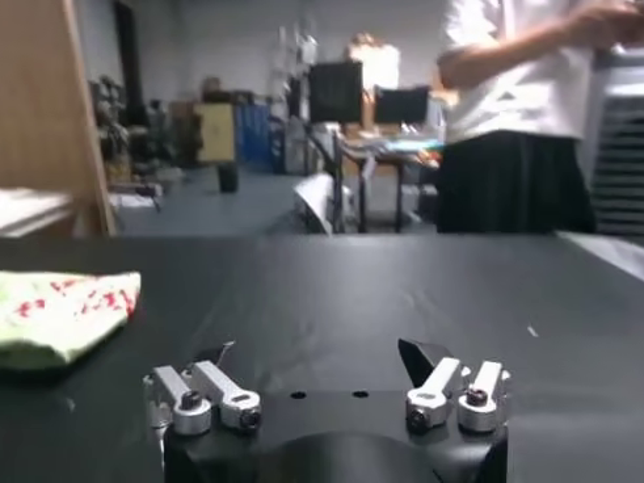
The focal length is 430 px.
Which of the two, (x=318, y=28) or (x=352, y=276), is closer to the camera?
(x=352, y=276)

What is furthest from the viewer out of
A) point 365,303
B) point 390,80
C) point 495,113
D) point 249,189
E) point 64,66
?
point 390,80

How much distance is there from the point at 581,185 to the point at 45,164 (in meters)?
1.720

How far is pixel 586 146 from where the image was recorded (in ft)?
3.756

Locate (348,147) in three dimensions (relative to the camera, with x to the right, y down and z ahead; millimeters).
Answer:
(162, -592, 2762)

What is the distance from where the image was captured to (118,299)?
473mm

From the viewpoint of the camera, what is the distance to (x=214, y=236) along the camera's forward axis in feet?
2.553

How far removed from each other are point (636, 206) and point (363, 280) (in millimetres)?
965

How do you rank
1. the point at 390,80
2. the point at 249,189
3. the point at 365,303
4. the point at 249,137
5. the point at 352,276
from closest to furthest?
the point at 365,303 < the point at 352,276 < the point at 249,189 < the point at 390,80 < the point at 249,137

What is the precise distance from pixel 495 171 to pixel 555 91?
0.716 ft

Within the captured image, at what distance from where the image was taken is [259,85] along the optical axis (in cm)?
755.6

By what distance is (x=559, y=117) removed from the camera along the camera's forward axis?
998 mm

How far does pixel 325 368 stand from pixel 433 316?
0.158 m

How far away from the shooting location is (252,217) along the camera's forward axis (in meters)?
4.251

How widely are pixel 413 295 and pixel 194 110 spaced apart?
761.0cm

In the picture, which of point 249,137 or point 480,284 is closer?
point 480,284

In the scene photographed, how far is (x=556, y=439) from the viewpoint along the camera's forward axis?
316 mm

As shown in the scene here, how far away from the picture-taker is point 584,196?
1075 mm

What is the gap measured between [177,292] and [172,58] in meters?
7.942

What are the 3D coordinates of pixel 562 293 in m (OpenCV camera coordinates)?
(0.298, 0.065, 0.551)

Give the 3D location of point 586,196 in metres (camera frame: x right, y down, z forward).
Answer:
(0.643, -0.110, 1.081)

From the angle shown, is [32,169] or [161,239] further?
[32,169]

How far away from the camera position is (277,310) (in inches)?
19.97
